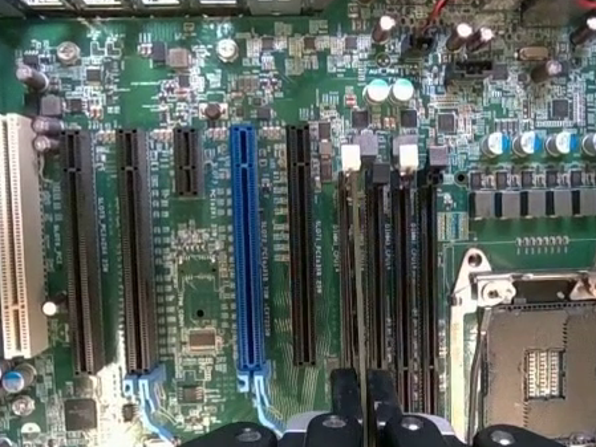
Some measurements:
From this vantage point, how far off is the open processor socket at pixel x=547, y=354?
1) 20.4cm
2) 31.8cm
1)
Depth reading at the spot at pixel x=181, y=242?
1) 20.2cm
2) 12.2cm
1)
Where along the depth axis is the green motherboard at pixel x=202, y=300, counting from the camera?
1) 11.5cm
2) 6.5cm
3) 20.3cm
3)
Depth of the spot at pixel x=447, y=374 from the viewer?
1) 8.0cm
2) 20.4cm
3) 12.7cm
2)
